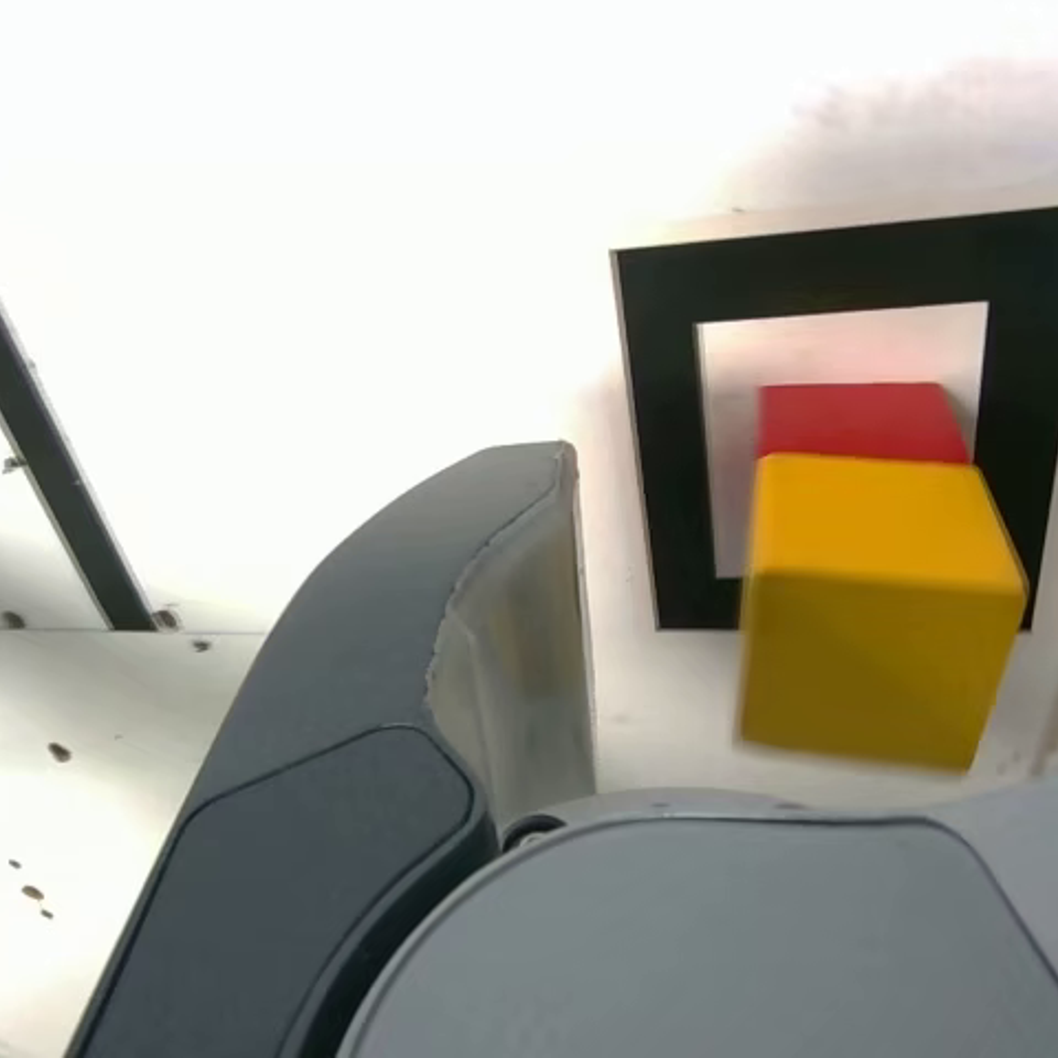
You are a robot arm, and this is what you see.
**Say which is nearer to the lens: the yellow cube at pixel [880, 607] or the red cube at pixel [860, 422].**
The yellow cube

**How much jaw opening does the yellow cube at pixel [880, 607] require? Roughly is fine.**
About 0.04 m

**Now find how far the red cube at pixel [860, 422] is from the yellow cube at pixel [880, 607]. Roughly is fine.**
About 0.06 m

